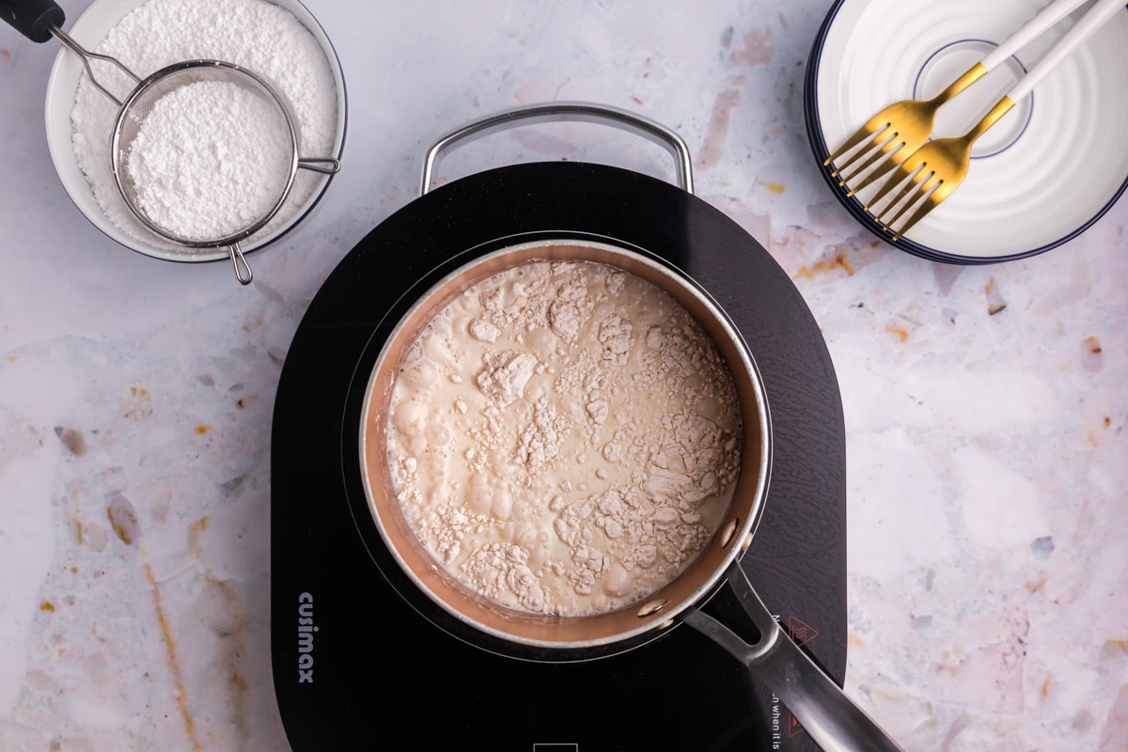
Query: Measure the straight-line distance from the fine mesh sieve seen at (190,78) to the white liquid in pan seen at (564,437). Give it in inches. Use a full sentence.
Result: A string stretched from the fine mesh sieve seen at (190,78) to the white liquid in pan seen at (564,437) would measure 9.3 in.
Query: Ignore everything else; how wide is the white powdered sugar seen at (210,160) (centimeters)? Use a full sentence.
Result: Measured across, the white powdered sugar seen at (210,160) comes to 7.0 cm.
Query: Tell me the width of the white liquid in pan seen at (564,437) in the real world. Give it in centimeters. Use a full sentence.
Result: The estimated width of the white liquid in pan seen at (564,437) is 14.6 cm.
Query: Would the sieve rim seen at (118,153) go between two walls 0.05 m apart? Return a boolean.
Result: false
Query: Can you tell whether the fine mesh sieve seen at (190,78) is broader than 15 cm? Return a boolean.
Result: false
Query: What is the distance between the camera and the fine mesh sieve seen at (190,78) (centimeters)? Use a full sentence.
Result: In this image, the depth of the fine mesh sieve seen at (190,78) is roughly 39.4 cm.
